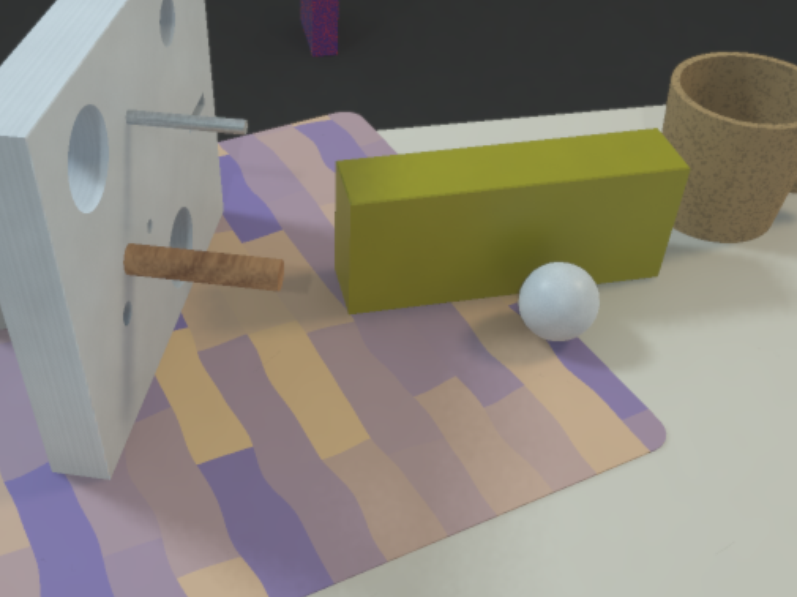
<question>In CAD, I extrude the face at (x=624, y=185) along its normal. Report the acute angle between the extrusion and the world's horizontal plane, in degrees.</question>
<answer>0 deg</answer>
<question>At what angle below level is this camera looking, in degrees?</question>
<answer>40 deg</answer>
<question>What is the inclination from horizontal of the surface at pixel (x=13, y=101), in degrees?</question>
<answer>0 deg</answer>
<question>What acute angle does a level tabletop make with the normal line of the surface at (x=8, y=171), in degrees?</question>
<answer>0 deg</answer>
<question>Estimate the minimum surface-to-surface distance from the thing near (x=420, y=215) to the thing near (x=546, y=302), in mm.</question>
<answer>11 mm</answer>
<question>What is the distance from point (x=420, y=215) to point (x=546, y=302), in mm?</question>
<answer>75 mm</answer>
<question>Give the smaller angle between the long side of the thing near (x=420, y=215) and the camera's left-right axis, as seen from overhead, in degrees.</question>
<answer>14 deg</answer>
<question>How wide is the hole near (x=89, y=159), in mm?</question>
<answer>41 mm</answer>
